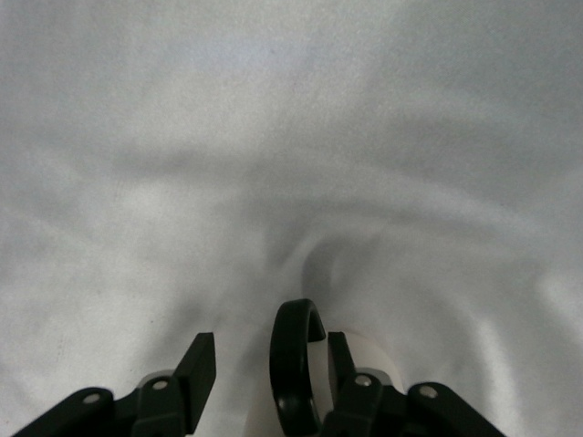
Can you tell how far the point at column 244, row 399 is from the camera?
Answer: 21.9 cm.
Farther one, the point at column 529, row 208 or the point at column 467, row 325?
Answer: The point at column 467, row 325.
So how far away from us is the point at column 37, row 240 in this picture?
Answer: 19.8 cm.
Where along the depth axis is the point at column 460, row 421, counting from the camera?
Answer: 9.3 cm.
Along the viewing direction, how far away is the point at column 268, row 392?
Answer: 15.8 cm.
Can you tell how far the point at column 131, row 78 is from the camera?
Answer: 16.2 cm.
